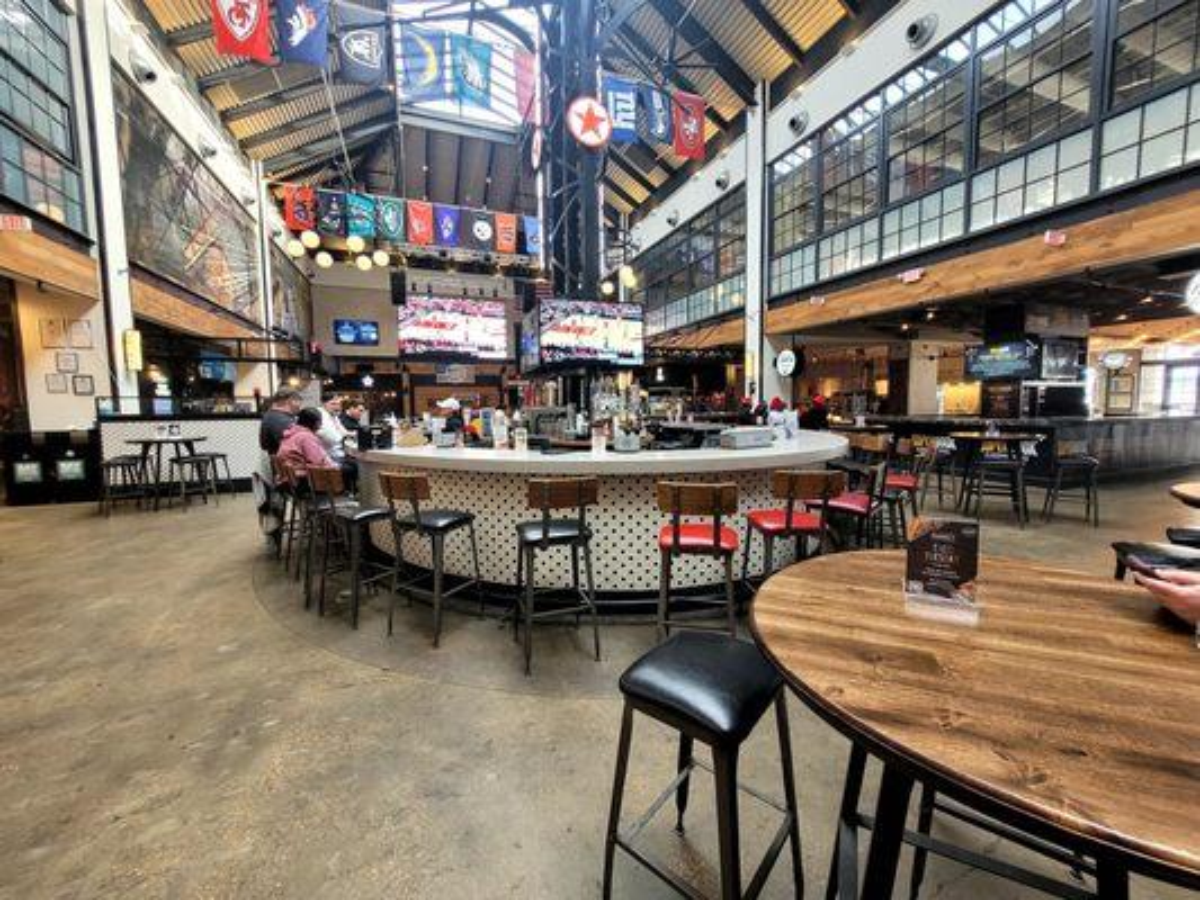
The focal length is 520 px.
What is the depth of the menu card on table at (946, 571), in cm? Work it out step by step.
Opposite edges: (943, 517), (943, 620)
Physical span ≈ 24.6 cm
Span in pixels = 620 − 517 = 103 px
Distance from the camera = focal length × physical span / span in pixels = 520 × 24.6 / 103 = 124.2 cm
